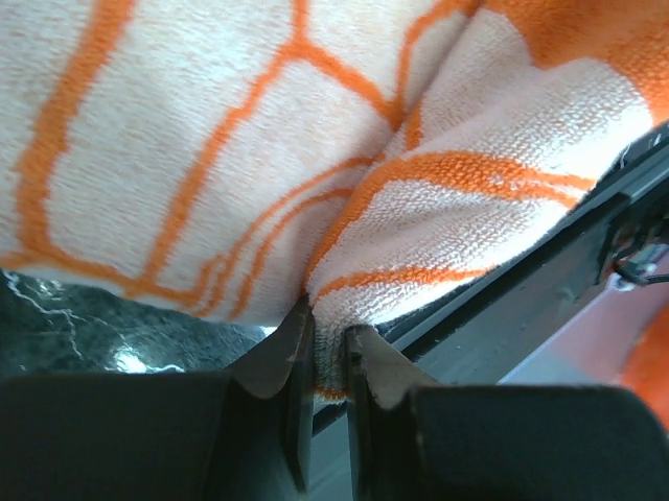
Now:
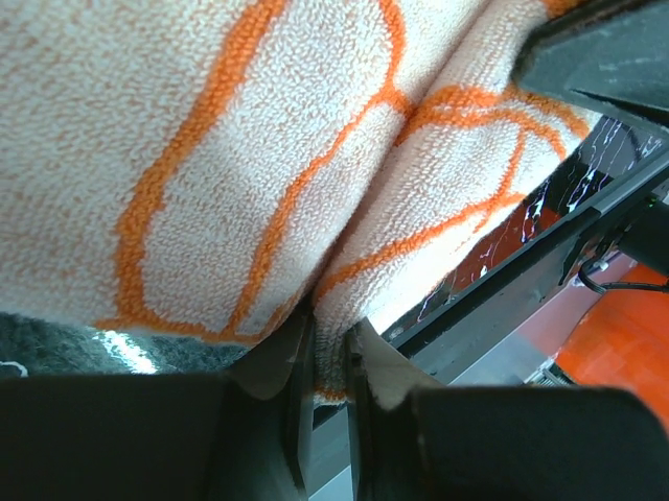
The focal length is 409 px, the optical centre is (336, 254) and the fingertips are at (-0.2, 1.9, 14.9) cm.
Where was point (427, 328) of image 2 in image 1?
[437, 326]
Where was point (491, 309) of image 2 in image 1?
[513, 306]
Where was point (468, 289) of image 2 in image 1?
[483, 284]
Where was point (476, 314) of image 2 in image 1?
[494, 310]
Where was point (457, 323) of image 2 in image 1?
[472, 319]
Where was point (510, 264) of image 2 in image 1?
[530, 256]
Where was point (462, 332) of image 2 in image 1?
[481, 332]
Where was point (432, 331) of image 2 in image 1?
[443, 329]
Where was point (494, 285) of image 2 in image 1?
[513, 277]
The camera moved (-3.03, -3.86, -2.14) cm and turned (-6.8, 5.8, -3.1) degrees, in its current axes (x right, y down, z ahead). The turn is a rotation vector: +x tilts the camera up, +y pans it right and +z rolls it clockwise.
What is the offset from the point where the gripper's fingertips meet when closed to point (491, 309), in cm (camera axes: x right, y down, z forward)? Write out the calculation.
Same point in image 1: (513, 306)
Lens distortion: small
With the camera's turn undone = (513, 306) rotated by (6.8, -5.8, 3.1) degrees = (463, 264)
Disparity in y = 264 - 309 = -45 px
Pixels from centre = 264 - 254 = 10 px
Depth = (focal length · move down - pixels from centre · move ahead) / disparity = (409 · (-3.86) - 10 · (-2.14)) / (-45) = (-1578.74 - (-21.4)) / (-45) = -1557.34 / (-45) = 34.6 cm
Right of the camera ≈ 13.3 cm
Down from the camera ≈ 4.7 cm
Offset = (right, down, depth) - fingertips = (13.3, 4.7, 34.6) - (-0.2, 1.9, 14.9) = (13.5, 2.8, 19.7) cm
If I closed now, would that point be between the fingertips? no
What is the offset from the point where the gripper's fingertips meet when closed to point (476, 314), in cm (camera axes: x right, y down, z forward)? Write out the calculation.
Same point in image 1: (494, 310)
Lens distortion: small
With the camera's turn undone = (494, 310) rotated by (6.8, -5.8, 3.1) degrees = (445, 267)
Disparity in y = 267 - 314 = -47 px
Pixels from centre = 267 - 254 = 13 px
Depth = (focal length · move down - pixels from centre · move ahead) / disparity = (409 · (-3.86) - 13 · (-2.14)) / (-47) = (-1578.74 - (-27.82)) / (-47) = -1550.92 / (-47) = 33.0 cm
Right of the camera = (x - centre x) · depth / focal length = (476 - 336) · 33.0 / 409 = 11.3 cm
Down from the camera = (y - centre y) · depth / focal length = (314 - 254) · 33.0 / 409 = 4.8 cm
Offset = (right, down, depth) - fingertips = (11.3, 4.8, 33.0) - (-0.2, 1.9, 14.9) = (11.5, 2.9, 18.1) cm
If I closed now, would that point be between the fingertips? no
